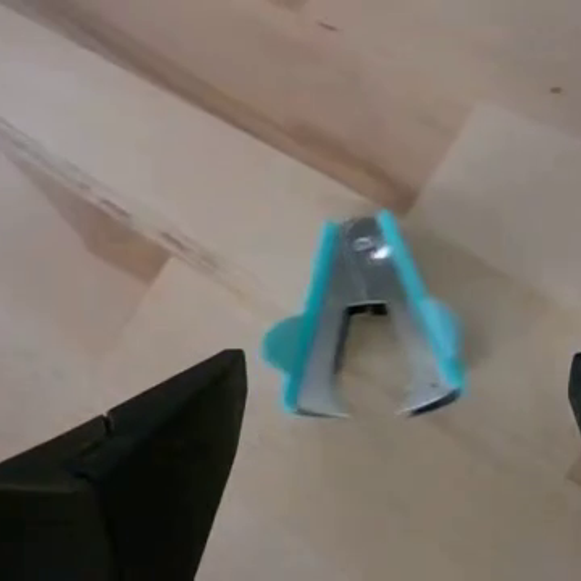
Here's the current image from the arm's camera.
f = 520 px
Determine whether the teal staple remover is within 7 centimetres of the end-effector fingertips. Write 1 for yes and 0 for no.
1
